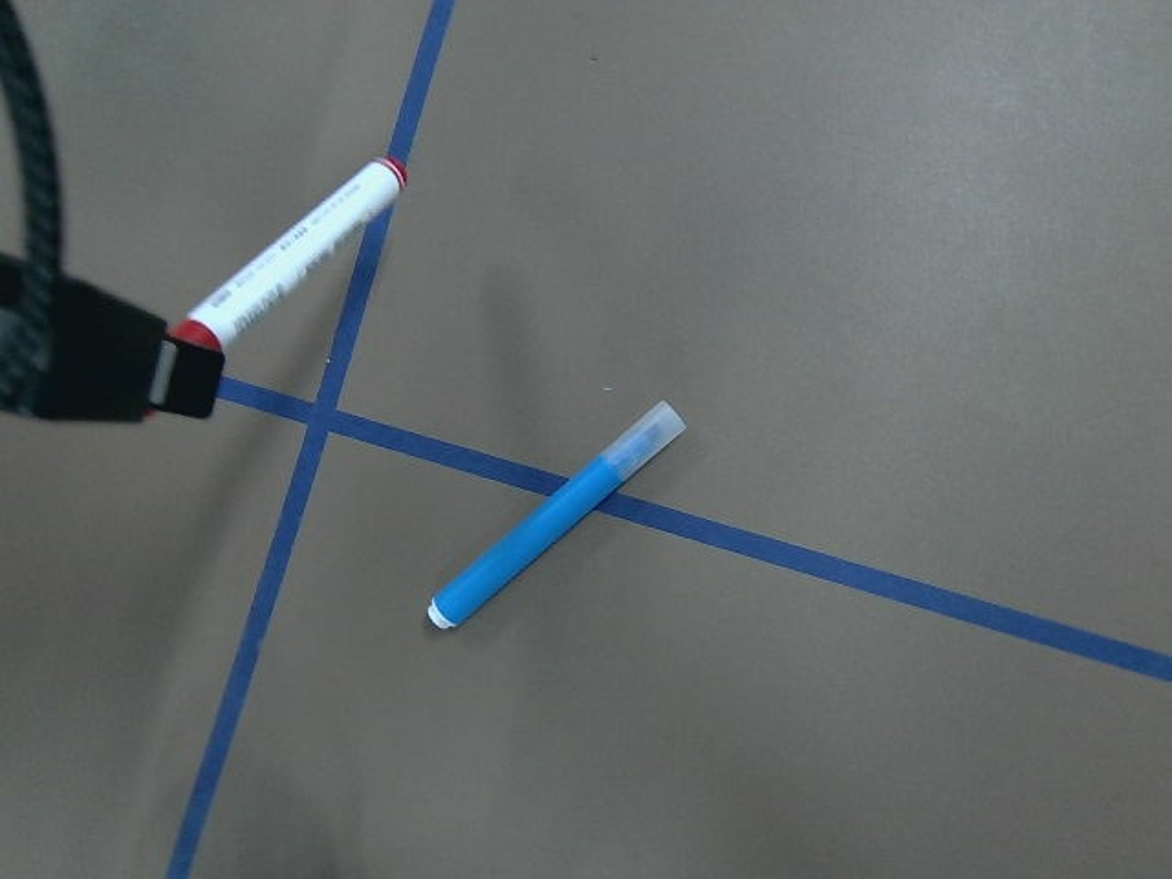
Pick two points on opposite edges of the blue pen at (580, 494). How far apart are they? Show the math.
Real size: about 13.4 cm
Edges: (431, 623), (677, 412)
Size in the image = sqrt((677 - 431)^2 + (623 - 412)^2) = 324 px
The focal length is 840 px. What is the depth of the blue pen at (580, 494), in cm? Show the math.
Distance from the camera = focal length * real size / size in the image = 840 * 13.4 / 324 = 34.7 cm
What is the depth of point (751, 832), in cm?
34.1
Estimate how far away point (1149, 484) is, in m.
0.335
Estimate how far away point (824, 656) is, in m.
0.343
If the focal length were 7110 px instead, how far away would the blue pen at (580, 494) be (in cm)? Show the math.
Distance from the camera = focal length * real size / size in the image = 7110 * 13.4 / 324 = 294.1 cm
